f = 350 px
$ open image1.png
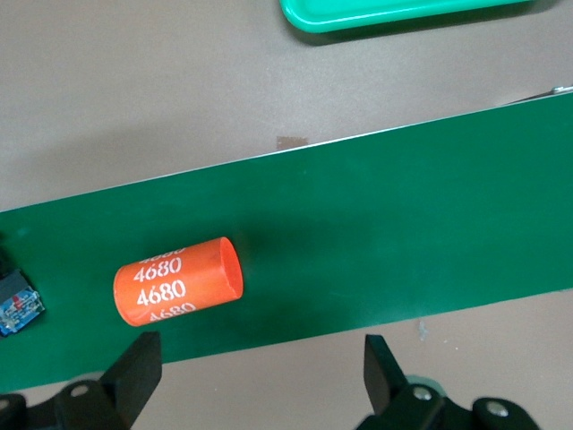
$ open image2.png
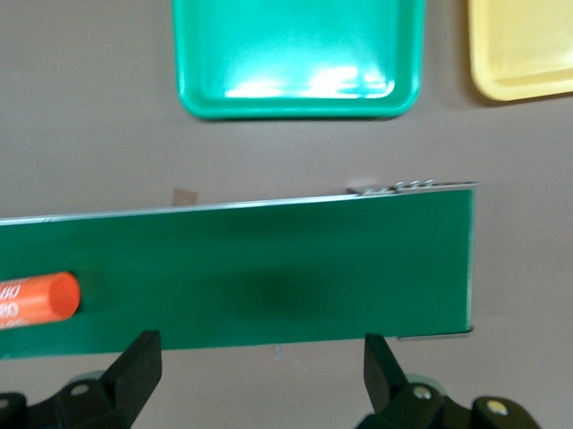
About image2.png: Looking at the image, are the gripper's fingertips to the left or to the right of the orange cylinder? Right
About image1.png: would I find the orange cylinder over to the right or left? Left
